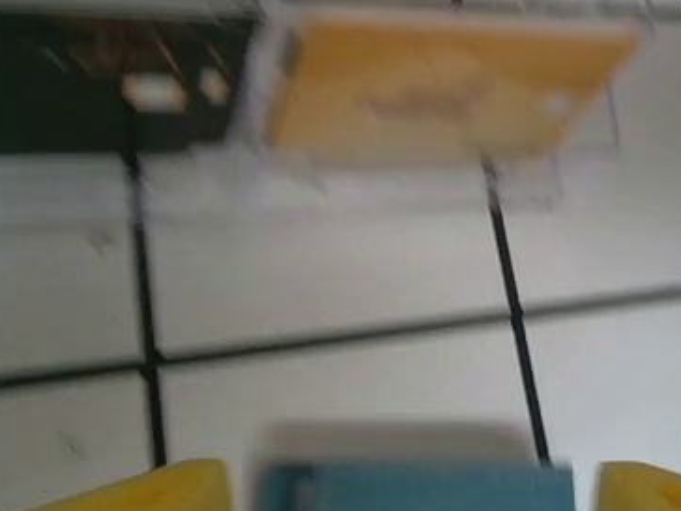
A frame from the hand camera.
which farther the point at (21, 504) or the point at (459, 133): point at (459, 133)
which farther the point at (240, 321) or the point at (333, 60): point at (240, 321)
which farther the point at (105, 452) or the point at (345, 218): point at (345, 218)
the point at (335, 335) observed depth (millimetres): 193
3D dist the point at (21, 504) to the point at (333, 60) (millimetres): 116
